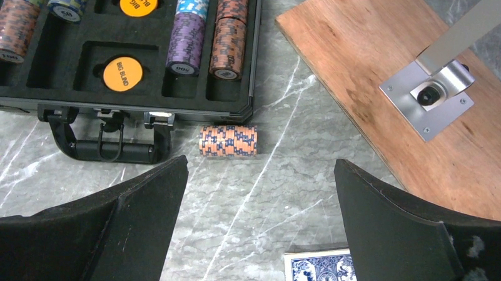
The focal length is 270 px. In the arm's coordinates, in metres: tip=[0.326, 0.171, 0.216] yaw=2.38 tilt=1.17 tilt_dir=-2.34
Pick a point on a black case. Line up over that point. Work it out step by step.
Black case: at (52, 87)
Going straight down, the gripper lands at: (261, 191)
Error right in the picture ≈ -0.262 m
Error up in the picture ≈ 0.122 m
Picture right, in the arm's axes = (cos(yaw), sin(yaw)) = (cos(2.38), sin(2.38)) = (-0.724, 0.690)
Picture up, in the arm's axes = (-sin(yaw), cos(yaw)) = (-0.690, -0.724)
Move = error right · picture right + error up · picture up = -0.262 · (-0.724, 0.690) + 0.122 · (-0.690, -0.724) = (0.106, -0.269) m
New position = tip + move = (0.326, 0.171) + (0.106, -0.269) = (0.432, -0.098) m
Length of the move = √(0.106² + (-0.269)²) = 0.289 m
Lined up already (within 0.02 m)? 0.289 ≥ 0.02, so no
